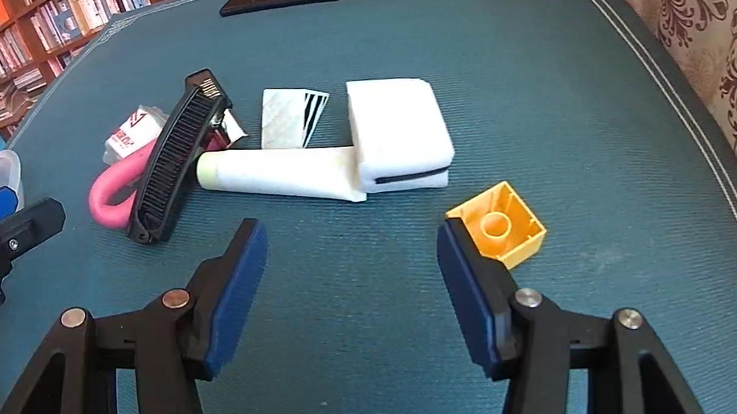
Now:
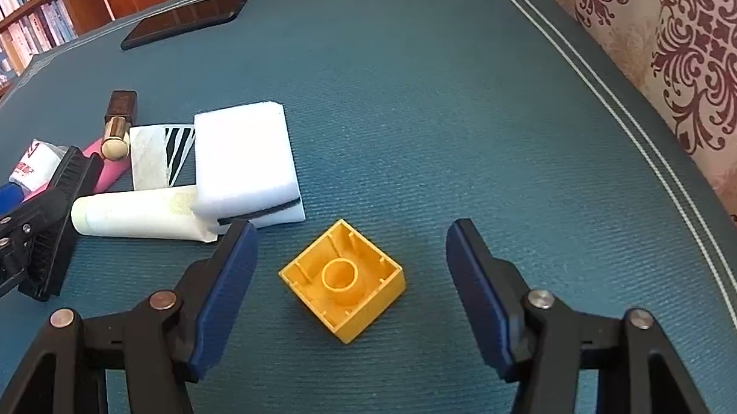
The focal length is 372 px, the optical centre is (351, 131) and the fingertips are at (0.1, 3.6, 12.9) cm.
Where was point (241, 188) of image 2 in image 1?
[398, 152]
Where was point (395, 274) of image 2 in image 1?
[540, 234]
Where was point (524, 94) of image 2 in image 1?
[618, 99]
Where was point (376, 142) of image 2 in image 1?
[501, 126]
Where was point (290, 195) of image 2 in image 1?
[443, 162]
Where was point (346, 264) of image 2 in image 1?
[502, 218]
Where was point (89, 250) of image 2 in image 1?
[210, 203]
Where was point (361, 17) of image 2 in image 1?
[471, 11]
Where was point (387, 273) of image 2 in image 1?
[533, 232]
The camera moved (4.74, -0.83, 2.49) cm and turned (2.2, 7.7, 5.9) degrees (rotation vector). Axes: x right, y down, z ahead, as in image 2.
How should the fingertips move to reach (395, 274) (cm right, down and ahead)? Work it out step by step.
Match in image 1: (540, 234)
Lens distortion: too large to triangulate
Depth by eye ≈ 11.7 cm
Right of the camera ≈ 1.5 cm
Down from the camera ≈ 4.8 cm
From the fingertips = (right, down, depth) - fingertips = (1.5, 4.8, 11.7) - (0.1, 3.6, 12.9) = (1.4, 1.2, -1.2) cm
Is that point where the fingertips would close? yes
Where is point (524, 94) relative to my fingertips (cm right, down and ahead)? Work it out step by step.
Match in image 1: (618, 99)
Lens distortion: too large to triangulate
Depth by eye ≈ 20.4 cm
Right of the camera ≈ 10.4 cm
Down from the camera ≈ -2.2 cm
From the fingertips = (right, down, depth) - fingertips = (10.4, -2.2, 20.4) - (0.1, 3.6, 12.9) = (10.3, -5.8, 7.5) cm
Is that point where the fingertips would close? no
